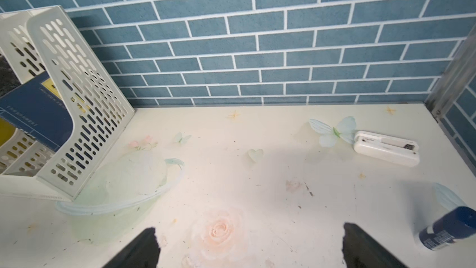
Operator: Sideways distance, fingertips to the blue glue stick seen at x=460, y=223?
Robot: right by 246 millimeters
Operator: How much more must the gripper move forward for its fingers to be level with the blue glue stick seen at x=460, y=223?
Robot: ~87 millimeters
